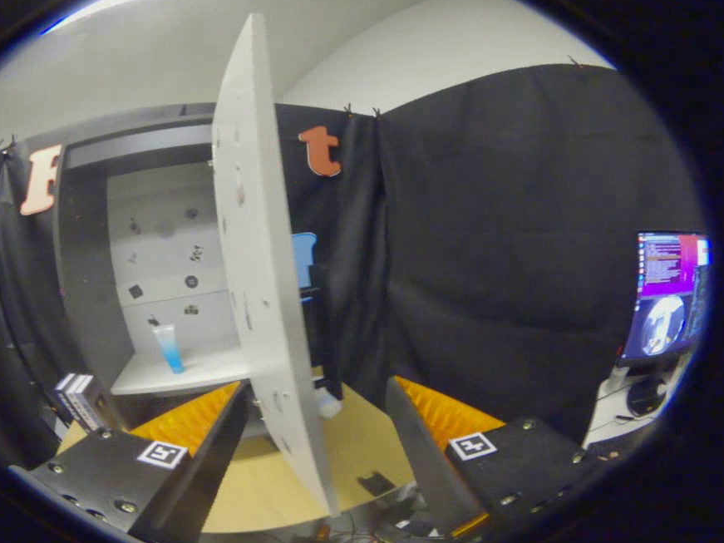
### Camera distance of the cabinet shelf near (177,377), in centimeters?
Around 44.1 centimeters

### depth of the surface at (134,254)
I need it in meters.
Around 0.563 meters

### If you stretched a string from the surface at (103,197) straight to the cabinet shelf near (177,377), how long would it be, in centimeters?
Around 59.5 centimeters

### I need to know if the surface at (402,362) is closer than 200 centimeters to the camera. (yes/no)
Yes

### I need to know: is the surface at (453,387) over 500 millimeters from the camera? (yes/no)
Yes

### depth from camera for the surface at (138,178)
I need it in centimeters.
Around 55.2 centimeters

